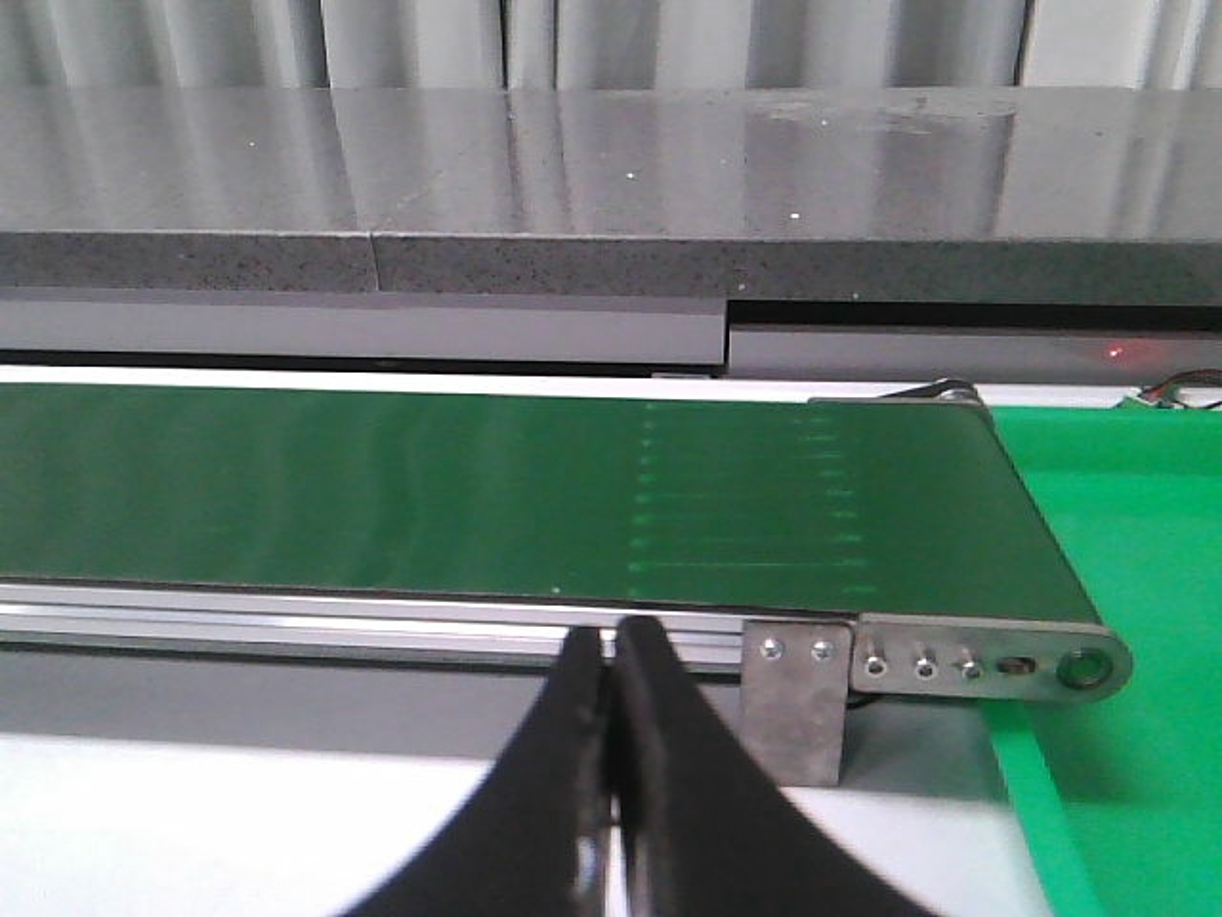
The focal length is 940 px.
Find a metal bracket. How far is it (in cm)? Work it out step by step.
Location: (800, 698)
Opposite edges: (741, 699), (844, 706)
Apparent span = sqrt((844 - 741)**2 + (706 - 699)**2) = 103 px
Actual span ~ 3.3 cm
Depth = focal length * actual span / apparent span = 940 * 3.3 / 103 = 30.1 cm
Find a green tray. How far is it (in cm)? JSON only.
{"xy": [1127, 575], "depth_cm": 41.4}
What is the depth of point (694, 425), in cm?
40.4
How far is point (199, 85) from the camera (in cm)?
120.5
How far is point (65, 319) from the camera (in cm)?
64.2
